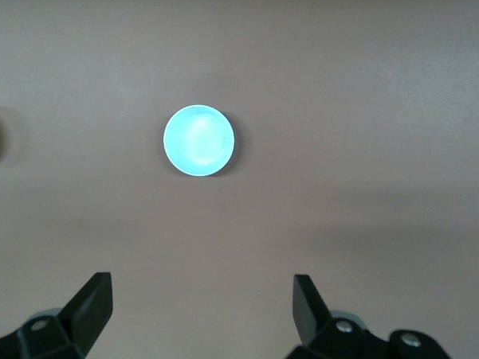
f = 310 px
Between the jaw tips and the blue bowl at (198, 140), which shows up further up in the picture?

The blue bowl at (198, 140) is further up in the picture.

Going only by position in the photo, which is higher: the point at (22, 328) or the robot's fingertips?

In the photo, the robot's fingertips appear higher than the point at (22, 328).

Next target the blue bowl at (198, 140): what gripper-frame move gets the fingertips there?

About 0.035 m left, 0.065 m up and 0.399 m forward.

